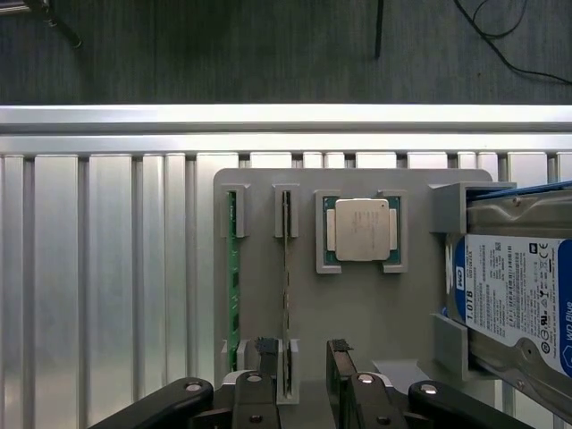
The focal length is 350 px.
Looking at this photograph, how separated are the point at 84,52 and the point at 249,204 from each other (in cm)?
114.8

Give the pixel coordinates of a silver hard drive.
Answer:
[518,296]

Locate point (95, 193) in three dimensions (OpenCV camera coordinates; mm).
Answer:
(-139, -18, 256)

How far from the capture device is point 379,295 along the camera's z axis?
0.26m

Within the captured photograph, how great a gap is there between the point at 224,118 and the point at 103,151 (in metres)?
0.09

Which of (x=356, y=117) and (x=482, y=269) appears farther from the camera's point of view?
(x=356, y=117)

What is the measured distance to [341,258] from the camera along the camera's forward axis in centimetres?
24.3

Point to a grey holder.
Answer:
[357, 313]

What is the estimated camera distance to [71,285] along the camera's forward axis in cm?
25.3

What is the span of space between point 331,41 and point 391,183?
1.03m

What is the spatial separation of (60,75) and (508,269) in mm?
1302

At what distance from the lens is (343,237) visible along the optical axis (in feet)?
0.80

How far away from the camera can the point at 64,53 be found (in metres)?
1.08

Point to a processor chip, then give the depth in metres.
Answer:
(362, 229), 0.244 metres

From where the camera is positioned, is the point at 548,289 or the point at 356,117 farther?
the point at 356,117

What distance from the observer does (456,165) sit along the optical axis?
0.27m

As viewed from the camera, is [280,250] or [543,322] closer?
[543,322]

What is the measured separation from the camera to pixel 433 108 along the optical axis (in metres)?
0.27

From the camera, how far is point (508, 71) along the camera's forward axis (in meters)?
1.17

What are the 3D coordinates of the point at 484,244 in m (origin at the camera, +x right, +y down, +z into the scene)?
(0.118, 0.015, 0.206)
